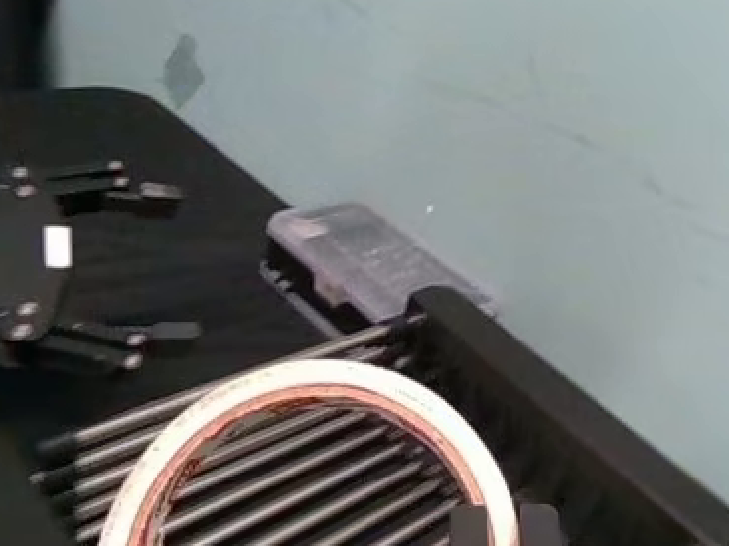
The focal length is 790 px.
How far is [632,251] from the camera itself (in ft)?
1.495

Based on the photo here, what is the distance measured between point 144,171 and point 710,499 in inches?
21.84

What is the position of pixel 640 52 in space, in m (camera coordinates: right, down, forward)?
(0.156, -0.125, 0.427)

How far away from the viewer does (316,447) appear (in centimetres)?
44.8

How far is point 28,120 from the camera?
0.772 m

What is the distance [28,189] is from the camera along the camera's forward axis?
0.369 metres

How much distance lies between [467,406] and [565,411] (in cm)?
6.9

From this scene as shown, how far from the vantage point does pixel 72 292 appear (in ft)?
1.822

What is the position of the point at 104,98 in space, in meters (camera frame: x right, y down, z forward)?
(-0.263, -0.179, 0.848)

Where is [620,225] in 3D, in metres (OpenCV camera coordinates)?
(0.155, -0.029, 0.459)

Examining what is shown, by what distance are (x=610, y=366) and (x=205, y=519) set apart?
25.9 centimetres

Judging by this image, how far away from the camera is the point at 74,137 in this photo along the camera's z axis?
75.8 centimetres

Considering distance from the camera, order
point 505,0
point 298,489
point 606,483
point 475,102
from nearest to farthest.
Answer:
point 606,483 < point 298,489 < point 505,0 < point 475,102

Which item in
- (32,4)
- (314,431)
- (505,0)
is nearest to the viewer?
(314,431)

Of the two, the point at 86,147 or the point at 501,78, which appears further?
the point at 86,147

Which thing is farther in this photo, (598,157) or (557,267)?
(557,267)

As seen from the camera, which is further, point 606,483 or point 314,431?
point 314,431

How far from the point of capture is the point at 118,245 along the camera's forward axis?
61.6 centimetres

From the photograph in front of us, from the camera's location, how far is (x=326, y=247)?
57.1 cm

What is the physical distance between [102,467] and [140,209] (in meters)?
0.123

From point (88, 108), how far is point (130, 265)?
294 mm

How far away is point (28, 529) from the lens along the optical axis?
0.285 m
